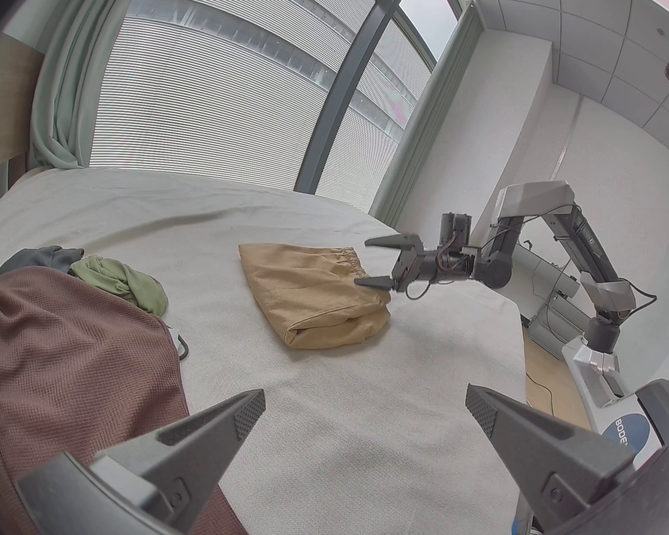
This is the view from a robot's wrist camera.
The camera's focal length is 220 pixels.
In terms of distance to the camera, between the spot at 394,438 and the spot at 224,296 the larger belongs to the spot at 224,296.
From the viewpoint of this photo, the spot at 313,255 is 18 inches away.
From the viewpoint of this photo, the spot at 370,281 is 15 inches away.
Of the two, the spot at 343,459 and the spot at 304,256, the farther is the spot at 304,256.
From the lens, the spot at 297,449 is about 6 inches away.
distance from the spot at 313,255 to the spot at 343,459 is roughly 14 inches
